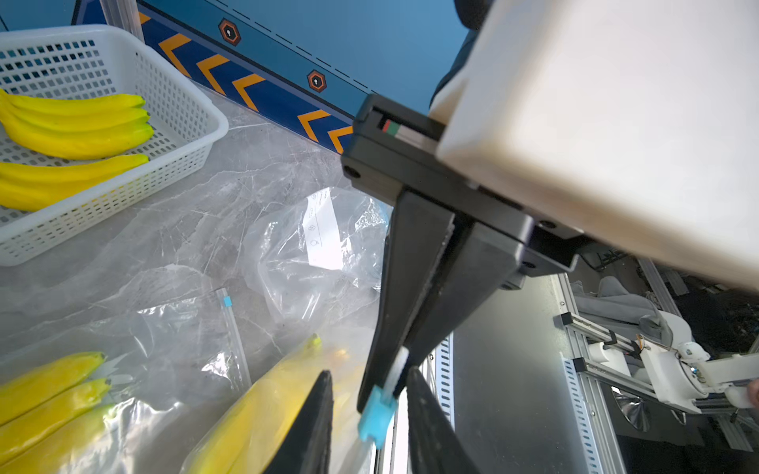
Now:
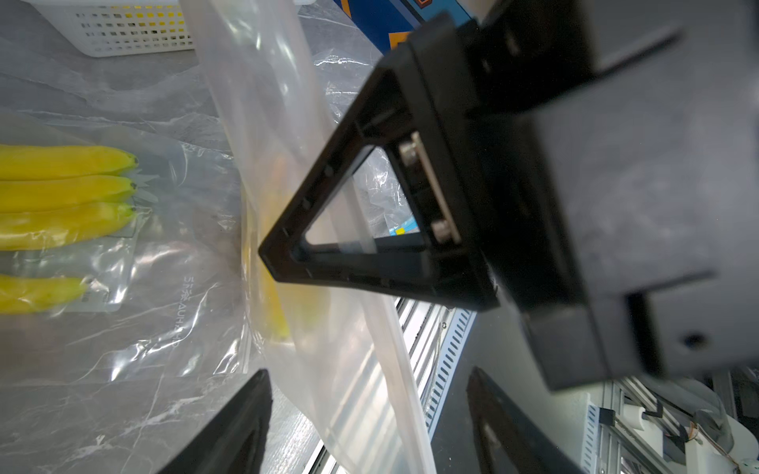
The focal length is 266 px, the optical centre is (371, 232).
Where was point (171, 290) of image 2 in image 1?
[176, 461]
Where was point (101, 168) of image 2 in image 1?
[69, 380]
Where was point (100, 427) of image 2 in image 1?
out of view
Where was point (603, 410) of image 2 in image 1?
[575, 360]
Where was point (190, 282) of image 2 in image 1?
[192, 442]
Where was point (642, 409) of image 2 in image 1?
[601, 343]
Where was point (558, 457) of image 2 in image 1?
on the gripper
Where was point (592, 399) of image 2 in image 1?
[564, 355]
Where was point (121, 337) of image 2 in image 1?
out of view
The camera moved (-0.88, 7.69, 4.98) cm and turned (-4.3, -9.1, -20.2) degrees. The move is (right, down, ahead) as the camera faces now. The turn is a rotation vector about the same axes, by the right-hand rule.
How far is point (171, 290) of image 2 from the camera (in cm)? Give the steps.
Match in image 1: (176, 461)
Lens distortion: small, but non-square pixels can throw off triangulation
Depth by eye ≈ 31.1 cm
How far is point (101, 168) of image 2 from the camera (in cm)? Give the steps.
Match in image 1: (69, 380)
Lens distortion: small, but non-square pixels can throw off triangulation
Depth by eye ≈ 28.1 cm
